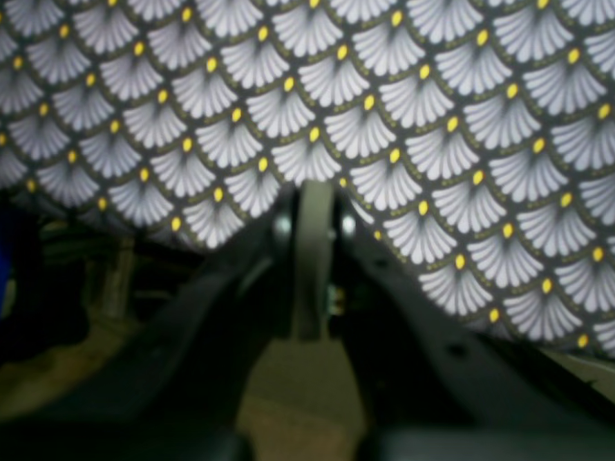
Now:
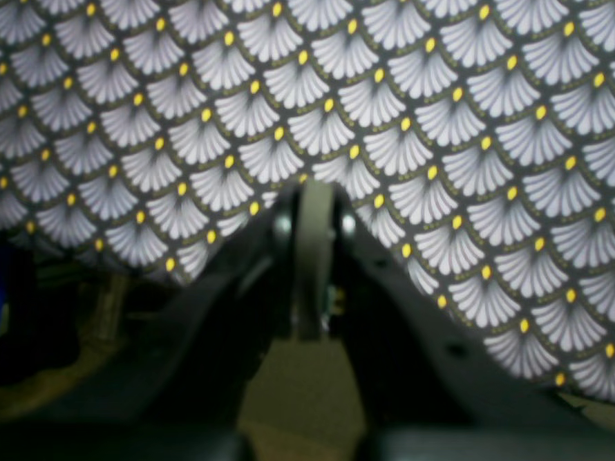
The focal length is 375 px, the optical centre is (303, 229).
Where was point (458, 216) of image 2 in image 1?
[479, 171]
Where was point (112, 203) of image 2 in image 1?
[115, 160]
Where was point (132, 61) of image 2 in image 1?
[131, 6]
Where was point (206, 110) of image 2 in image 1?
[212, 59]
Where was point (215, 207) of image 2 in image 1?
[222, 163]
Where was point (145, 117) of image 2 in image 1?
[147, 67]
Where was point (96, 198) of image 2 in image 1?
[98, 154]
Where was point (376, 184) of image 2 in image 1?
[392, 138]
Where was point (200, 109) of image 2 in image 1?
[204, 58]
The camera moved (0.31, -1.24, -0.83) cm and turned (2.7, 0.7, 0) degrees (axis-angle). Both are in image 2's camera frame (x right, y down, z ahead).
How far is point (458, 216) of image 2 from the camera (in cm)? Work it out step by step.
In image 1: (479, 171)
Lens distortion: small
Without the rotation = (479, 171) rotated by (-2.7, -0.7, 0) degrees = (472, 189)
Shift in y = 189 - 216 = -27 px
Pixels from centre = 189 - 229 = -40 px
Depth = (focal length · move down - pixels from centre · move ahead) / shift = (375 · (-1.24) - (-40) · (-0.83)) / (-27) = (-465 - 33.2) / (-27) = -498.2 / (-27) = 18.5 cm
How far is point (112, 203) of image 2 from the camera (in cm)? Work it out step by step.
In image 1: (115, 160)
Lens distortion: small
Without the rotation = (115, 160) rotated by (-2.7, -0.7, 0) degrees = (111, 178)
Shift in y = 178 - 203 = -25 px
Pixels from centre = 178 - 229 = -51 px
Depth = (focal length · move down - pixels from centre · move ahead) / shift = (375 · (-1.24) - (-51) · (-0.83)) / (-25) = (-465 - 42.33) / (-25) = -507.33 / (-25) = 20.3 cm
